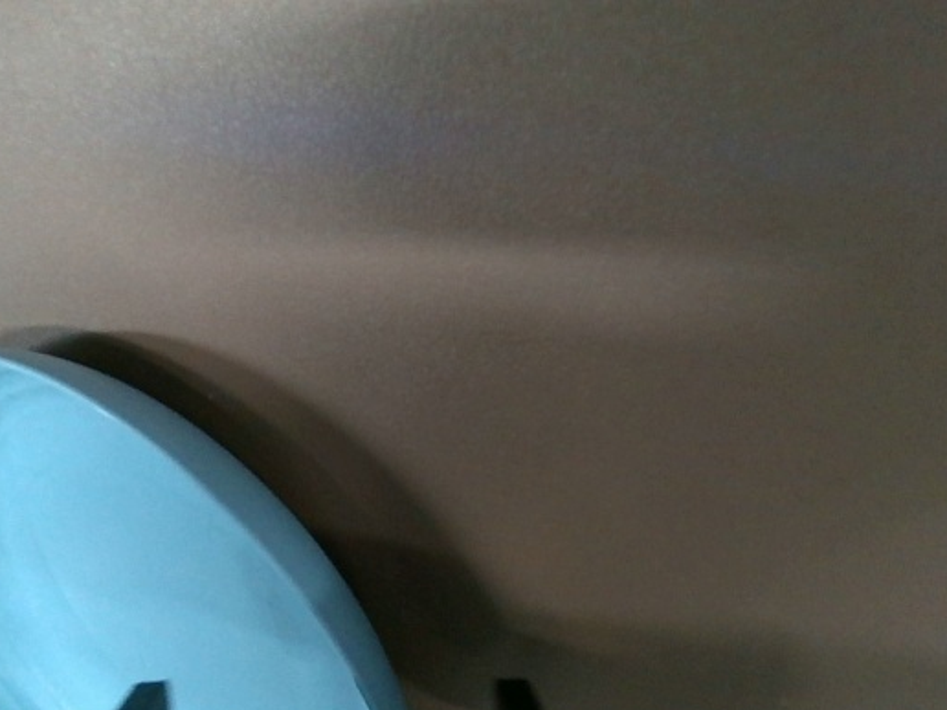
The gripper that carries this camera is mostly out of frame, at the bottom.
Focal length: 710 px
[request] Current distance from fingertips to the blue plate @ column 79, row 551? I need it in centimeters. Use a full sentence.
[reply] From the end effector fingertips to the blue plate @ column 79, row 551 it is 11.1 centimetres.
